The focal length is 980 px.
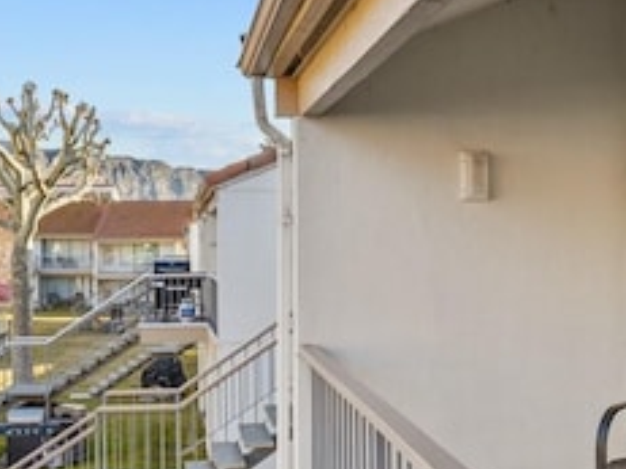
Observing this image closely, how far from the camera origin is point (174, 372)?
19007 mm

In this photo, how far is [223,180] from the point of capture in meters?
13.5

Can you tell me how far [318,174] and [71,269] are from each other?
44.7 meters

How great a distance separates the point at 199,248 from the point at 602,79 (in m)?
17.2

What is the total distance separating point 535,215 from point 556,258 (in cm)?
28

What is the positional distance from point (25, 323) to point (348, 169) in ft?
54.5

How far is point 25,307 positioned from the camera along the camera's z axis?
2059 cm

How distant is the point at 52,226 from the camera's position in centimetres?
4585

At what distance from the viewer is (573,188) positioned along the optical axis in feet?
17.9

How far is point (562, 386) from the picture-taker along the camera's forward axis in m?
5.42

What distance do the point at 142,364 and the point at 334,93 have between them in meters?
15.1

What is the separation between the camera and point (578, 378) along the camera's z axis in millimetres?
5440

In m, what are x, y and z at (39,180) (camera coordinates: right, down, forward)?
(-5.77, -1.12, 21.18)

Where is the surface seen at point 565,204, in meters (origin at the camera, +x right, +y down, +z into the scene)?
(1.43, -0.17, 5.45)

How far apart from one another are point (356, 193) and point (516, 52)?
1.22 m

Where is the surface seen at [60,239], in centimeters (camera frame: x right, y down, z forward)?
(-1159, 31, 4596)

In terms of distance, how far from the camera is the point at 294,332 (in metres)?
5.30

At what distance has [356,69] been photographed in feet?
13.0
